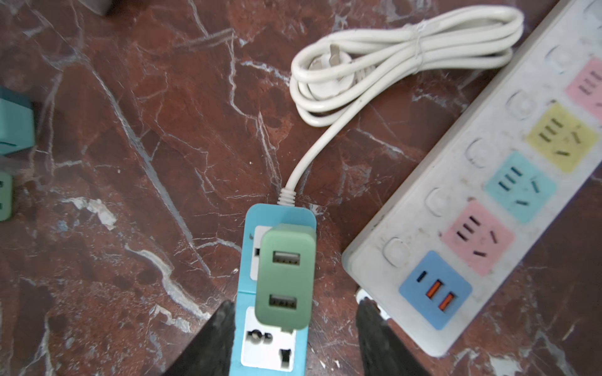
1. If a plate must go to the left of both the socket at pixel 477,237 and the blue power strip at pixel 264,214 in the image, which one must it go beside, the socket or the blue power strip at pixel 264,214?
the blue power strip
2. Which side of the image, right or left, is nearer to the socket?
right
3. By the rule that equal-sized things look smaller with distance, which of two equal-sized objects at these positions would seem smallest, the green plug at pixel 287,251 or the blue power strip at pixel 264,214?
the blue power strip
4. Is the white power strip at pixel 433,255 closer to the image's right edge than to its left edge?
yes
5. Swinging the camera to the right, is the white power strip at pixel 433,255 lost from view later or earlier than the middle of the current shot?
later
